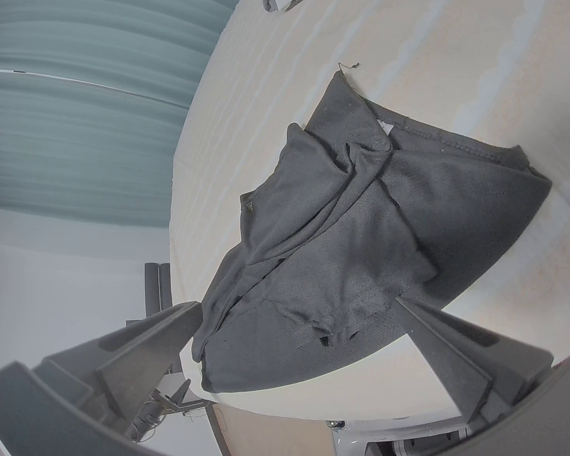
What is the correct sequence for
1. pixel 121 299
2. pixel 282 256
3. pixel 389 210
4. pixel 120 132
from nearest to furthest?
pixel 389 210 → pixel 282 256 → pixel 120 132 → pixel 121 299

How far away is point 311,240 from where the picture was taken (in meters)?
0.173

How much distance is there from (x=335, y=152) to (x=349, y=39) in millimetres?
135

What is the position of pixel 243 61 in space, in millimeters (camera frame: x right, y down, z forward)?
(-105, -395, 388)

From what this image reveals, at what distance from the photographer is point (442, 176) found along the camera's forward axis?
94 millimetres

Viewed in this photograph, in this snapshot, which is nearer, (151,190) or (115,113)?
(115,113)

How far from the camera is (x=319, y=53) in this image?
18.5 cm

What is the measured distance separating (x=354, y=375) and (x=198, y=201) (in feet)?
1.730

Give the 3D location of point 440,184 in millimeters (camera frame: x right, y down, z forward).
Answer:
(88, -22, 95)

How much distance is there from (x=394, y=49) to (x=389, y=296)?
7.59 inches

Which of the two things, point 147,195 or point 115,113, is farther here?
point 147,195

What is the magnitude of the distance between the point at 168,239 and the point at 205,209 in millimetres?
2267

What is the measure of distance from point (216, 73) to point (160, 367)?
2.875 feet

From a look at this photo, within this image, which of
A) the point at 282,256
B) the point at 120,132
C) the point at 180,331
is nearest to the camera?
the point at 180,331

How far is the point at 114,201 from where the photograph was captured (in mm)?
1757

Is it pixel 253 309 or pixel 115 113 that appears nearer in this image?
pixel 253 309

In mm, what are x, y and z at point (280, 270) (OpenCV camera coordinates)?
(-4, 42, 204)

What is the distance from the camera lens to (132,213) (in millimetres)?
1982

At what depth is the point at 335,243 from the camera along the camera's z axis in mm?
152

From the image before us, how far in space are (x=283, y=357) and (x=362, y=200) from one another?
0.176 meters

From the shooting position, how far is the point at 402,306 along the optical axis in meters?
0.081

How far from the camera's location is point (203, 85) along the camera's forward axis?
832 millimetres

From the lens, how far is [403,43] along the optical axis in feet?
0.356
